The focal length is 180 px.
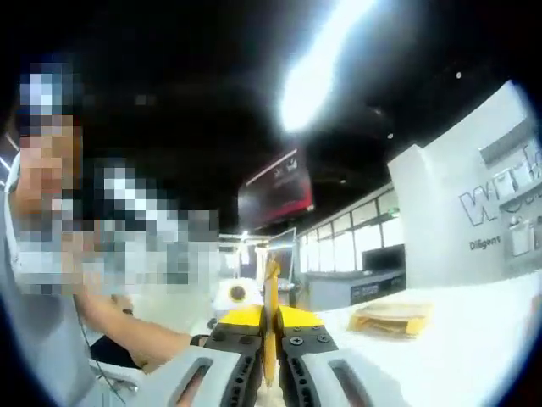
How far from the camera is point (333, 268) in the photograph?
15.442ft

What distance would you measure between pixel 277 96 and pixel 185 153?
155.3 centimetres

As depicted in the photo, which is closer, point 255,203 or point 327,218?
point 255,203

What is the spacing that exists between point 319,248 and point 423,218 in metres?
3.616

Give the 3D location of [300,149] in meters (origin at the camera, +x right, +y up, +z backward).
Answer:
(0.122, 0.310, -0.729)

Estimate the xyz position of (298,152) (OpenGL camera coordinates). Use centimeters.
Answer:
(11.5, 30.0, -73.5)

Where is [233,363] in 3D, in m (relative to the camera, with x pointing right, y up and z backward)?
(-0.014, -0.051, -0.048)

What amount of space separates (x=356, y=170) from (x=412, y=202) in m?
1.179

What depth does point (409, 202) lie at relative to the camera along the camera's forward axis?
2170 mm

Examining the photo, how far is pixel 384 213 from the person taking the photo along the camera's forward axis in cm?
334.7

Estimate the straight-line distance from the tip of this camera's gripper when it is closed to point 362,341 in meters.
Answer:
0.392

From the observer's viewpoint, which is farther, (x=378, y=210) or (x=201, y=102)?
(x=378, y=210)

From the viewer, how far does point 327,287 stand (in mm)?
2345

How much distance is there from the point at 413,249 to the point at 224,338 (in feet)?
9.719

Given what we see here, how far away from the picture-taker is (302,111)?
1.561 metres

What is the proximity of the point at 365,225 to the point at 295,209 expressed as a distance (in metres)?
3.791

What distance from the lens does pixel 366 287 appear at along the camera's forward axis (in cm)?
199.1

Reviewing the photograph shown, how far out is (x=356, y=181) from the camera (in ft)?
10.329

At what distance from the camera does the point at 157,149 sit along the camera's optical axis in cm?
209.9

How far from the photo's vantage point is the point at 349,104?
1.738 metres

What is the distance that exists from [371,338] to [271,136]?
7.843ft

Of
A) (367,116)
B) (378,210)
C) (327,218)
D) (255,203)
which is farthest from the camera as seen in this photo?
(327,218)

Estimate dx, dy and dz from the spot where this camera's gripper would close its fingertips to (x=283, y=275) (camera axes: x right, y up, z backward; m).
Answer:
(0.038, -0.190, -0.646)

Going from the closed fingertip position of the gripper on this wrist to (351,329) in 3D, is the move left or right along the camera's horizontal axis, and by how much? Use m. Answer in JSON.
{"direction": "right", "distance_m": 0.229}

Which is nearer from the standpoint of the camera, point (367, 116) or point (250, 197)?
point (250, 197)

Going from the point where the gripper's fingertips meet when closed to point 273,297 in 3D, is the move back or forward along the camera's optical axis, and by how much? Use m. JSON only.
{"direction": "back", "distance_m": 0.024}

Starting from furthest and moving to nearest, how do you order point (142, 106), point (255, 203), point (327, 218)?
point (327, 218) → point (142, 106) → point (255, 203)
